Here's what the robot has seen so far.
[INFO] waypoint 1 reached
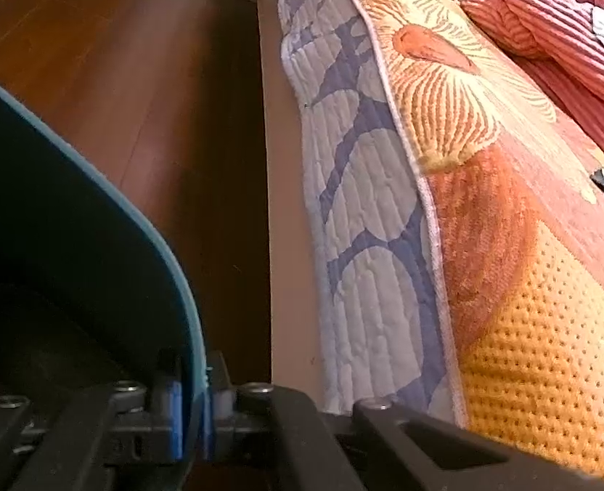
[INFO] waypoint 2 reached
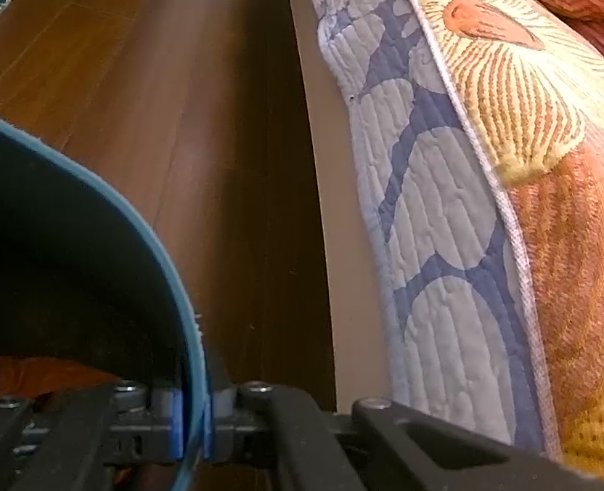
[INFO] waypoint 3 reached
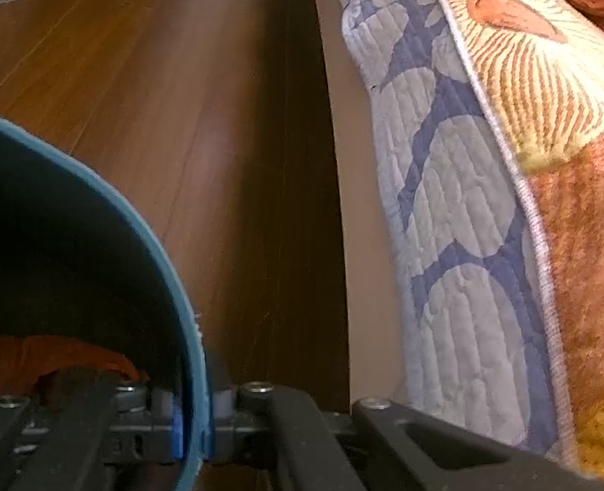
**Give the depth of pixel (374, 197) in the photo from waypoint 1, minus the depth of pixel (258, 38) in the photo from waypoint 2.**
-79.3 cm.

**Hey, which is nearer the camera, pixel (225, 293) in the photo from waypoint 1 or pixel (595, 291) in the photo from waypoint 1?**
Pixel (595, 291) in the photo from waypoint 1.

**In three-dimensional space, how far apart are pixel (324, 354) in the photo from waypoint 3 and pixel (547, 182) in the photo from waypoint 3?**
40.1 cm.

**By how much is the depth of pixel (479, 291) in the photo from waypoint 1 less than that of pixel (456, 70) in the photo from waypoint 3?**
8.7 cm.

